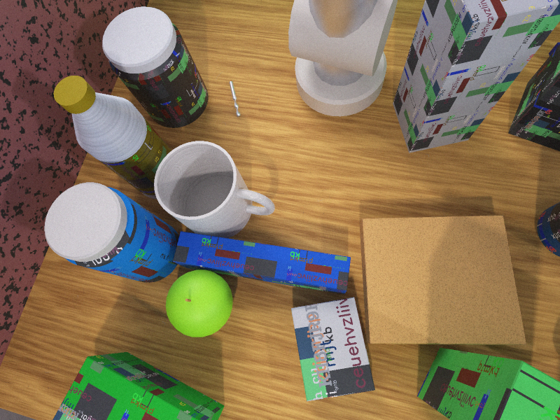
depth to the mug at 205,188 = 0.485 m.
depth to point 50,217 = 0.333 m.
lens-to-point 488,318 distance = 0.377 m.
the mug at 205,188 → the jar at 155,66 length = 0.154 m.
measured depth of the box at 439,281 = 0.392 m.
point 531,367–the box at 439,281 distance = 0.159 m.
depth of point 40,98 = 0.433 m.
